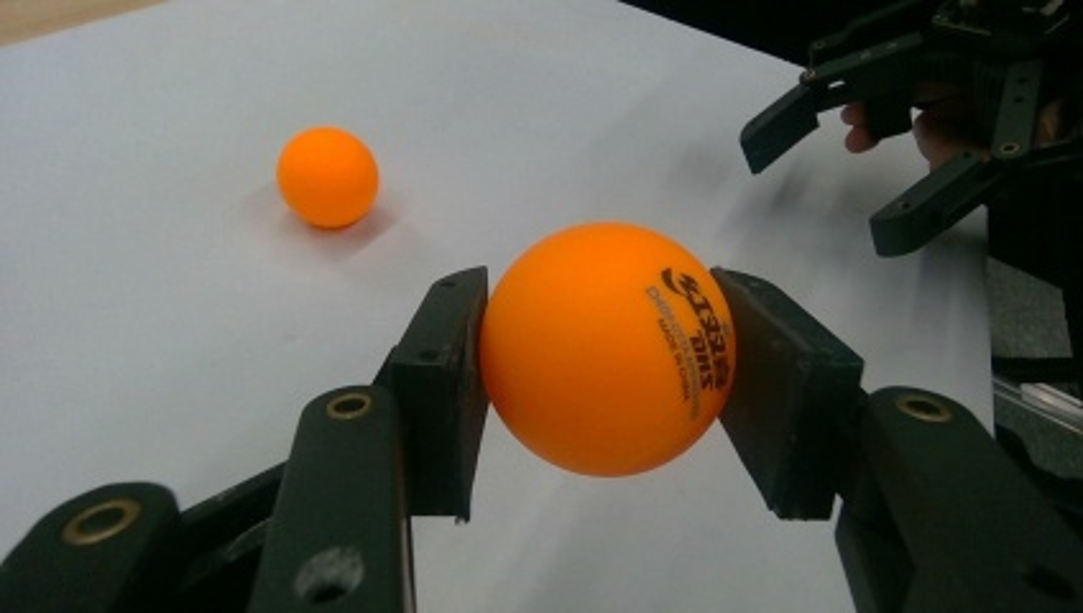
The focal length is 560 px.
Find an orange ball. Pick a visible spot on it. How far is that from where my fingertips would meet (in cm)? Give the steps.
Where the fingertips would meet: at (591, 316), depth ≈ 11.2 cm
Orange ball: at (328, 172), depth ≈ 21.6 cm
Ahead = object depth − fingertip depth = 21.6 − 11.2 = 10.4 cm
Right of the fingertips ≈ -9.3 cm
Down from the fingertips ≈ -5.5 cm
Distance = √(ahead² + right² + down²) = √(10.4² + (-9.3)² + (-5.5)²) = 15.0 cm
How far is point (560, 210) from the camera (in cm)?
27.2
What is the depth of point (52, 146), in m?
0.246
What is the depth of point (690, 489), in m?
0.186
